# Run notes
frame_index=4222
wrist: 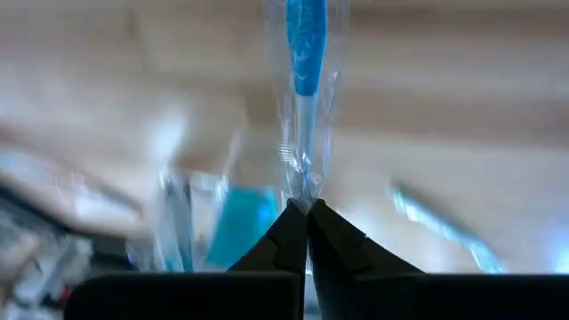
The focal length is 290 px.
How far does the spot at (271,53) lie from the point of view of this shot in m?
0.151
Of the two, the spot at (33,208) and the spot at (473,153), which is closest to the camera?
spot at (473,153)
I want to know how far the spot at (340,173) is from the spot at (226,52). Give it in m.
0.124
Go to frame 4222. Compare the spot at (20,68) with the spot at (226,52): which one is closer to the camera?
spot at (226,52)
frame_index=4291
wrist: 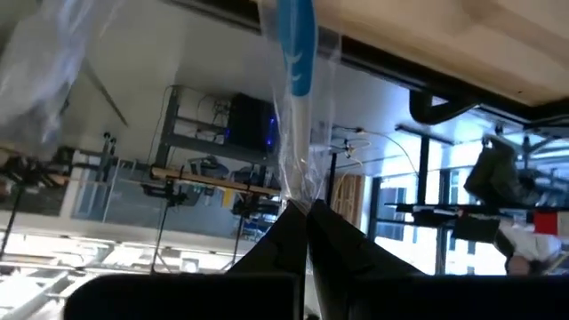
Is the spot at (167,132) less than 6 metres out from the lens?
yes
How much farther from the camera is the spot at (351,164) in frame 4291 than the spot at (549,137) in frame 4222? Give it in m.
4.083
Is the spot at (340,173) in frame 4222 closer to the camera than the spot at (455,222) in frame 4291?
yes
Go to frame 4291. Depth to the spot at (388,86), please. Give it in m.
2.034
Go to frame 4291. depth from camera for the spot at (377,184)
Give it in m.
4.623
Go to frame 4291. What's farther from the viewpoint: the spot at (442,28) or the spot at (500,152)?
spot at (500,152)
